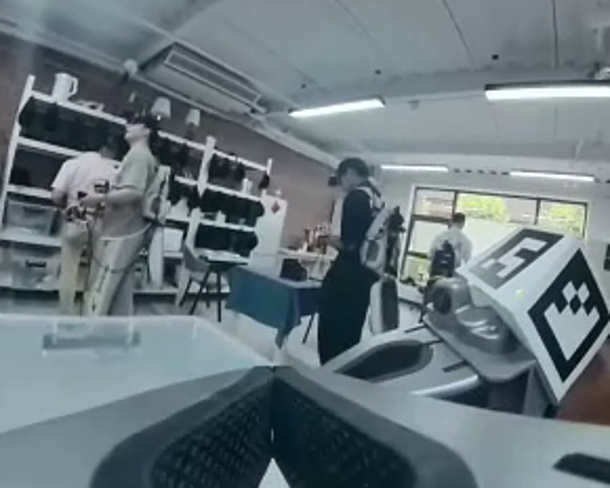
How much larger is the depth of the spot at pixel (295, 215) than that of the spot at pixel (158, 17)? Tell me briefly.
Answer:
It's 2.59 meters farther away.
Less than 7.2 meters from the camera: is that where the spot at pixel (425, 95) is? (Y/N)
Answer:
Y
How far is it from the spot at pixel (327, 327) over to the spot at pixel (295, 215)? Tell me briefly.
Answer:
That's roughly 3.10 meters.
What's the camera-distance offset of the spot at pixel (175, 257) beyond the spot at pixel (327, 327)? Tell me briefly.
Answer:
Just about 1.41 meters.
